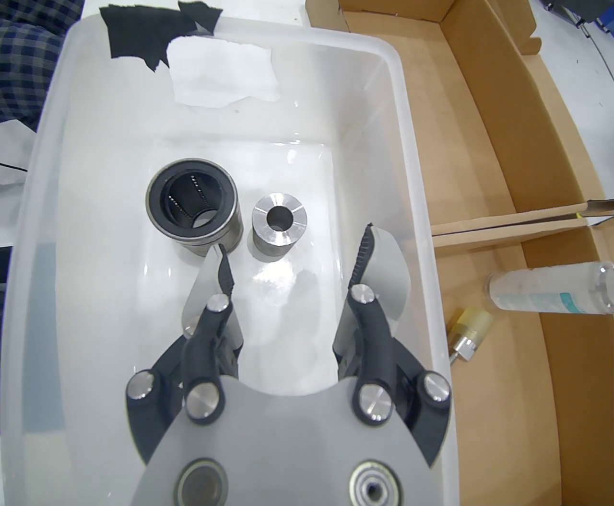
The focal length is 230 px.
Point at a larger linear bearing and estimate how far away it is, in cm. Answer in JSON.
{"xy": [192, 210], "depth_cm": 17.8}
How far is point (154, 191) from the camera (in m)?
0.133
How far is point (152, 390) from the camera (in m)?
0.065
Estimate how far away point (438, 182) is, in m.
0.245
